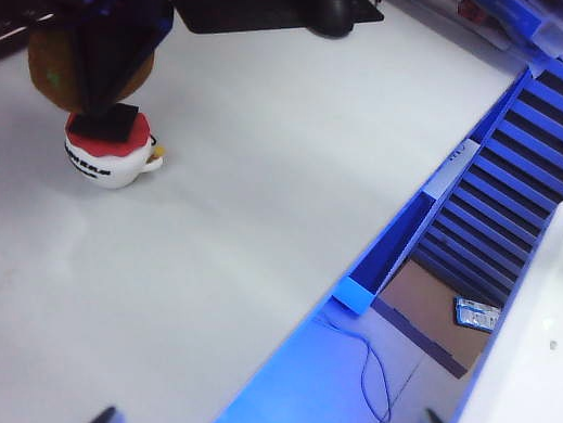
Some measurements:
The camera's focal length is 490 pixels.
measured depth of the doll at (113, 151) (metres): 0.326
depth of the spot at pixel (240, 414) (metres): 0.970
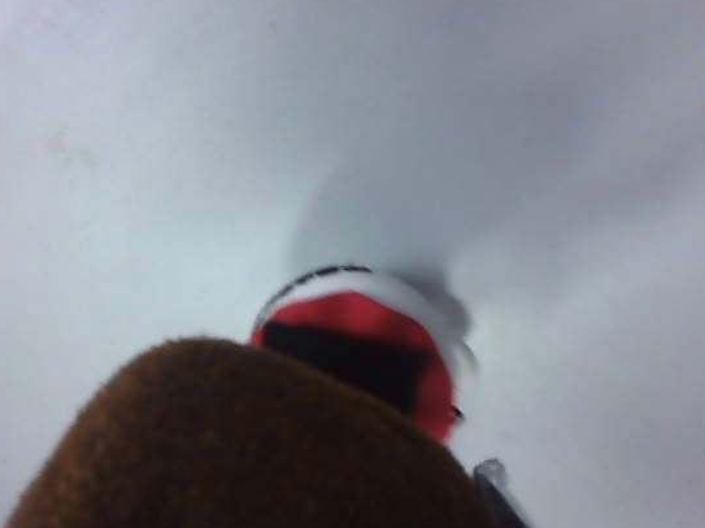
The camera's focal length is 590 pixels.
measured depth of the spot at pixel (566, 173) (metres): 0.164
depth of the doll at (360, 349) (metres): 0.128
